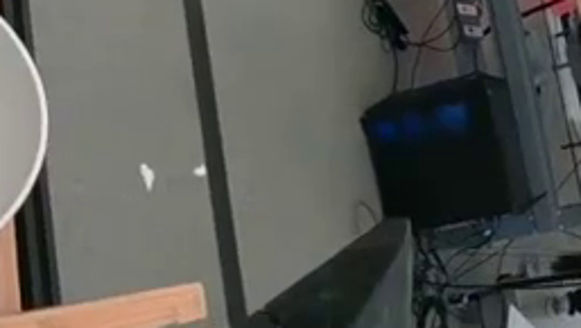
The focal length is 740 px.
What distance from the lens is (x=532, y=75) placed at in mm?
2441

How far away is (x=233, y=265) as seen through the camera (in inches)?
75.73

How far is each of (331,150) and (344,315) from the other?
90.49 inches

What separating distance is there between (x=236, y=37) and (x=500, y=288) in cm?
149.2

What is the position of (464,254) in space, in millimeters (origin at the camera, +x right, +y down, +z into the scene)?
(668, 350, 2761)

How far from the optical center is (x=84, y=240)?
160.0cm

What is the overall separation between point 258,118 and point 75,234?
2.211 feet

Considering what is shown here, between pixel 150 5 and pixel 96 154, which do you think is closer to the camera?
pixel 96 154

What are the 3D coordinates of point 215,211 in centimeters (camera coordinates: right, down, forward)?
(-17.2, 11.5, 190.9)

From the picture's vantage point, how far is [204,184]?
1898 millimetres

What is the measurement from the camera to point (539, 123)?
234.8cm

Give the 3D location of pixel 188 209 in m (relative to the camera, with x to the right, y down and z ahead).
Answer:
(-0.228, 0.105, 1.842)

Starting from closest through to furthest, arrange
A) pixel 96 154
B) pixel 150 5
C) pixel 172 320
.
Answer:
1. pixel 172 320
2. pixel 96 154
3. pixel 150 5

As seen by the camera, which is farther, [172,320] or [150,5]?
[150,5]

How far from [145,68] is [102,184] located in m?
0.310

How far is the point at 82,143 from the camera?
1.637 m

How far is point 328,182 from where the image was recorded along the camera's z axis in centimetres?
232.5

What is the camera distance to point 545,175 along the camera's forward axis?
2.271 m

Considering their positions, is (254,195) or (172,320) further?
(254,195)

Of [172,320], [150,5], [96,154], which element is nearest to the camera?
[172,320]

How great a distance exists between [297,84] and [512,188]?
2.457ft

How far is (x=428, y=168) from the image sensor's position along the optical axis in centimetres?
242.3

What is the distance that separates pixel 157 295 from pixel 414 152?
6.959 ft
